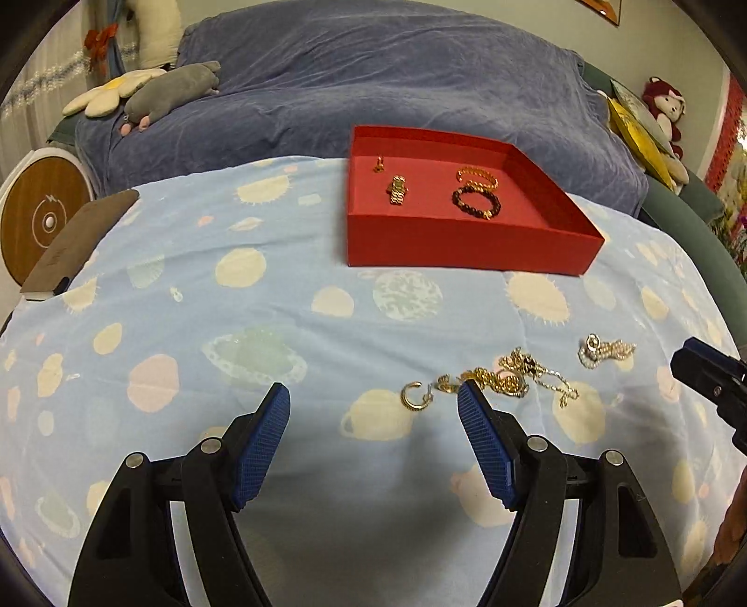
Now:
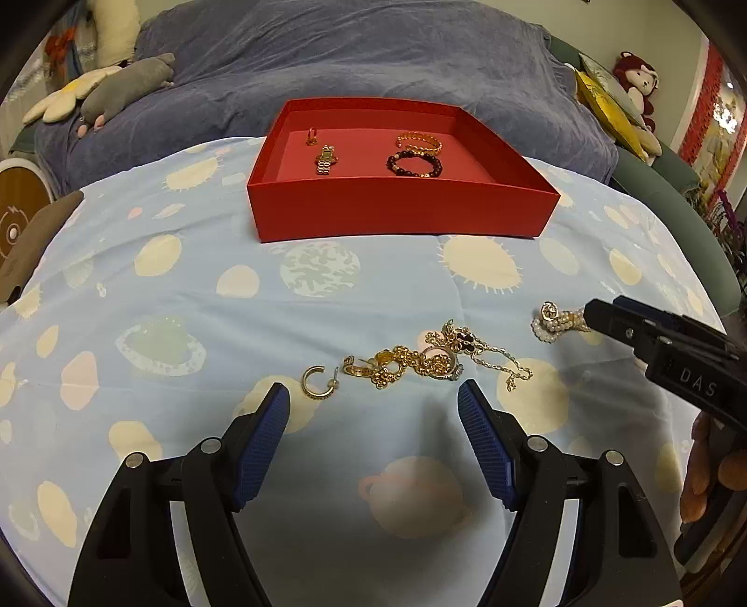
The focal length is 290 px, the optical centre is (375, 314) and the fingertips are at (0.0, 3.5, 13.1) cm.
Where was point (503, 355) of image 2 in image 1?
[557, 378]
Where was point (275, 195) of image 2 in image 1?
[368, 225]
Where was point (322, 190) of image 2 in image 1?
[408, 225]
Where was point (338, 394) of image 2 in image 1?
[431, 407]
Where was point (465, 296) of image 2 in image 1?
[527, 327]
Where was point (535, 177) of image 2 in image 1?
[583, 221]
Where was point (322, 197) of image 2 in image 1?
[407, 231]
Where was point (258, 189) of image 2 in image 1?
[354, 218]
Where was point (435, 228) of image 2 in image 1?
[499, 264]
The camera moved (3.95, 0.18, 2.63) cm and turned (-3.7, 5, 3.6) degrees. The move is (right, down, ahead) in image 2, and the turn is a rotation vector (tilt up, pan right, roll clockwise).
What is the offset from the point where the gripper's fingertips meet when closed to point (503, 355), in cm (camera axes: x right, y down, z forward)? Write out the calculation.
In image 1: (557, 378)
Lens distortion: too large to triangulate
Estimated depth ≈ 15.9 cm
Right of the camera ≈ 7.6 cm
Down from the camera ≈ 2.5 cm
Offset = (right, down, depth) − fingertips = (7.6, 2.5, 15.9) − (0.0, 3.5, 13.1) = (7.6, -1.0, 2.8) cm
Would closing now pinch that exact spot? no
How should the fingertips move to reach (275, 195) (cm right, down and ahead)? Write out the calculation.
In image 1: (368, 225)
Lens distortion: too large to triangulate
Estimated depth ≈ 16.4 cm
Right of the camera ≈ -6.3 cm
Down from the camera ≈ -7.5 cm
Offset = (right, down, depth) − fingertips = (-6.3, -7.5, 16.4) − (0.0, 3.5, 13.1) = (-6.3, -11.0, 3.3) cm
Would closing now pinch that exact spot? no
